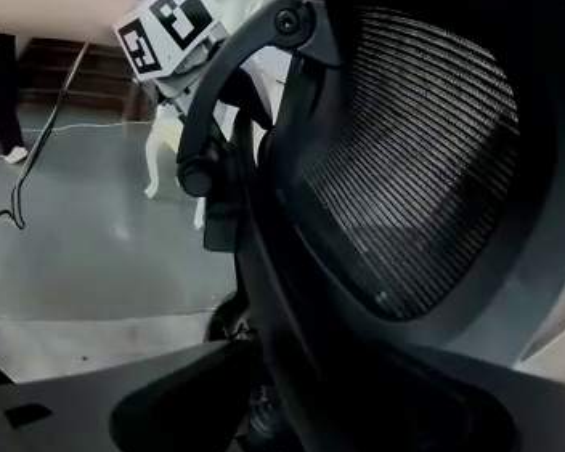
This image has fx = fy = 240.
nearer to lens (the spot at pixel <222, 260> / the spot at pixel <201, 64>): The spot at pixel <201, 64>.
nearer to lens (the spot at pixel <191, 52> / the spot at pixel <191, 297>): The spot at pixel <191, 52>.
the spot at pixel <183, 342> depth: 800 mm.
the spot at pixel <191, 52> ↔ the spot at pixel <191, 297> distance: 872 mm.
